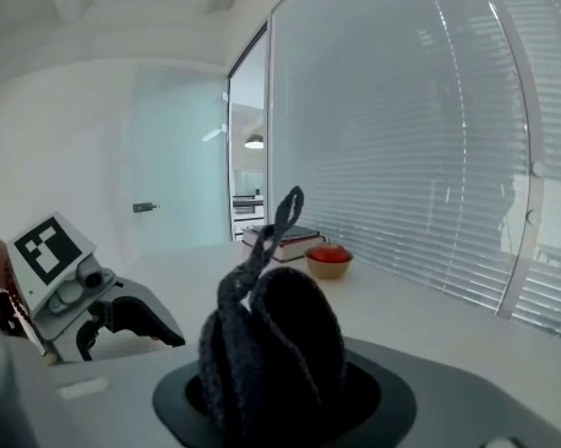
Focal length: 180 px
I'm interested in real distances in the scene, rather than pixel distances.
From the spot at column 159, row 152 to the spot at column 286, row 153 it is 127.8 centimetres.
Of the spot at column 246, row 105 and the spot at column 286, row 153, the camera is closer to the spot at column 286, row 153.
The spot at column 374, row 169 is at a depth of 51.7 centimetres.
The camera is separated from the spot at column 365, row 338 by 21.9 centimetres.
The spot at column 167, row 240 is at a depth of 159.0 centimetres.
